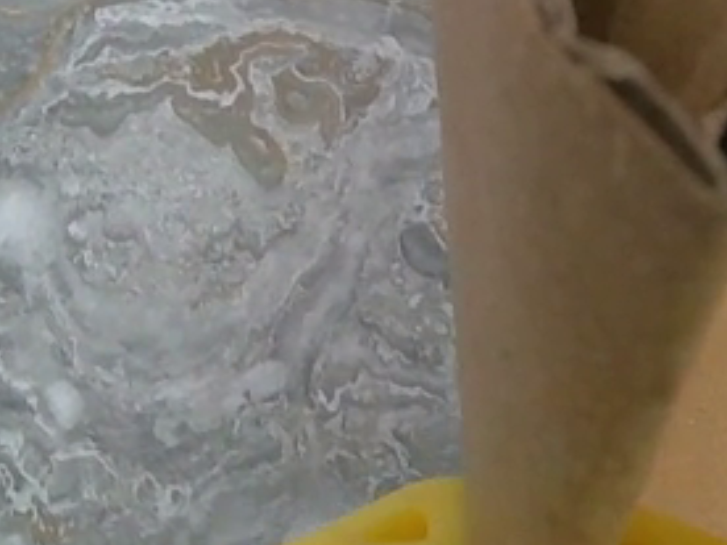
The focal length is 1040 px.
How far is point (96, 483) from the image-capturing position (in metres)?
0.217

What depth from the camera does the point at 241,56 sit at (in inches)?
10.73

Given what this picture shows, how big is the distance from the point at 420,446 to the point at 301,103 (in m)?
0.094

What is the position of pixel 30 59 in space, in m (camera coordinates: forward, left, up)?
(0.270, 0.084, 0.055)

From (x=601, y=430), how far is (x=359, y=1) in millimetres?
247

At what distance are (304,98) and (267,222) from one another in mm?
38

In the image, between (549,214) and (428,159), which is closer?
(549,214)

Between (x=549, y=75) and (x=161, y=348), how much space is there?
0.193 metres

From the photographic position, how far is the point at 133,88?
0.874 ft

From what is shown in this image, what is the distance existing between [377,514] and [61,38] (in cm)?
21.9

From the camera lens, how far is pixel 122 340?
232 millimetres

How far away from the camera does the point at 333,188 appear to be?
252mm

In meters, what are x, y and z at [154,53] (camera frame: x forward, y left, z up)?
(0.272, 0.054, 0.057)

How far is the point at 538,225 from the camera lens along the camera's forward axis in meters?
0.052

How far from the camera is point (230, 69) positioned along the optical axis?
0.270 metres

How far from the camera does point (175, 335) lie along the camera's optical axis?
23.3cm

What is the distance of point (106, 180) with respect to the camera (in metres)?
0.252

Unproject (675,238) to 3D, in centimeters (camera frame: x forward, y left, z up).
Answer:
(4.2, -1.3, 0.1)

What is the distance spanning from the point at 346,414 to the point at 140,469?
0.042 metres
